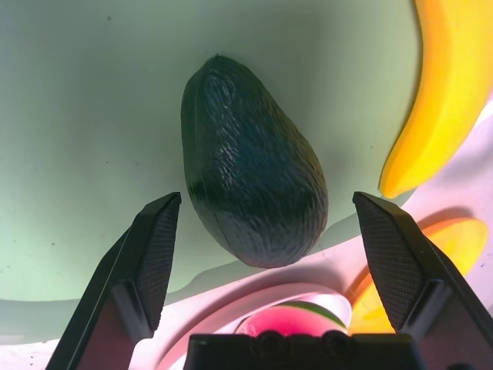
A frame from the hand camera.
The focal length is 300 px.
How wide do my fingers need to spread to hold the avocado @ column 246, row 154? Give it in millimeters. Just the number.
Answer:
54
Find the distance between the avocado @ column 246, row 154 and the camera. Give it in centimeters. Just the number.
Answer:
11.1
